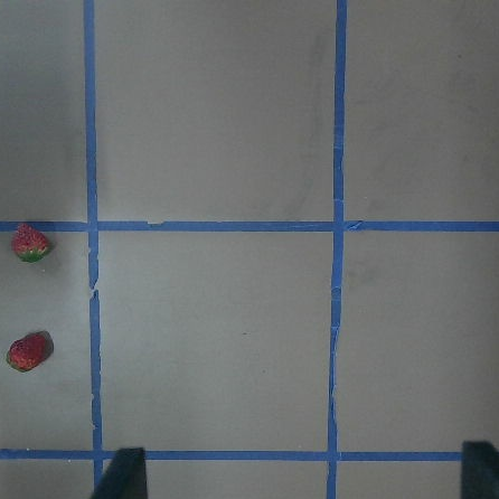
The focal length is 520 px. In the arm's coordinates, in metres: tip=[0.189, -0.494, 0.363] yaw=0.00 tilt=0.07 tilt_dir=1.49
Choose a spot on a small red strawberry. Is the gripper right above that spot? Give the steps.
Small red strawberry: at (29, 243)
Going straight down, the gripper lands at: (275, 314)
Offset right in the image ~ -0.234 m
Offset up in the image ~ 0.077 m
Image right, in the arm's axes = (cos(yaw), sin(yaw)) = (cos(0.00), sin(0.00)) = (1.000, 0.000)
Image up, in the arm's axes = (-sin(yaw), cos(yaw)) = (0.000, 1.000)
Move = offset right * image right + offset up * image up = -0.234 * (1.000, 0.000) + 0.077 * (0.000, 1.000) = (-0.234, 0.077) m
New position = tip + move = (0.189, -0.494) + (-0.234, 0.077) = (-0.045, -0.417) m
Distance to move = sqrt((-0.234)**2 + 0.077**2) = 0.246 m
Lined up (within 0.02 m)? 0.246 >= 0.02, so no
